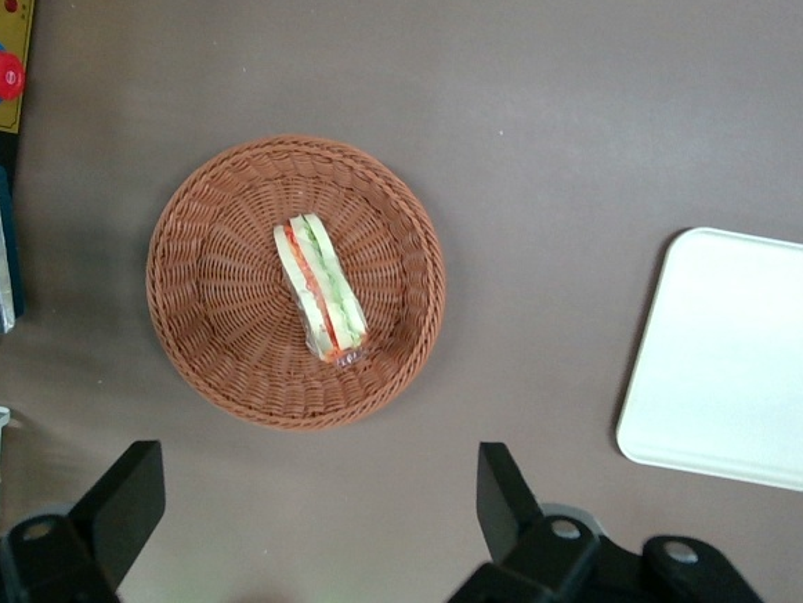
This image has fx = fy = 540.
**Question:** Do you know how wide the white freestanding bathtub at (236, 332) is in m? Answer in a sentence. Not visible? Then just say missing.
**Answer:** missing

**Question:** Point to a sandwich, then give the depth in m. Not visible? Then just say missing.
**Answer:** (319, 288), 0.485 meters

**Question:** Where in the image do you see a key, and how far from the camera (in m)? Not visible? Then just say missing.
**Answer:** missing

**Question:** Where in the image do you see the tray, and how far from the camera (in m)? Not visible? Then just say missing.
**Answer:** (693, 396), 0.582 meters

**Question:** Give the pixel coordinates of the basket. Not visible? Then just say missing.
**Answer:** (209, 340)

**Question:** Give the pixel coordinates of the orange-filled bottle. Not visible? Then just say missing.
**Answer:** missing

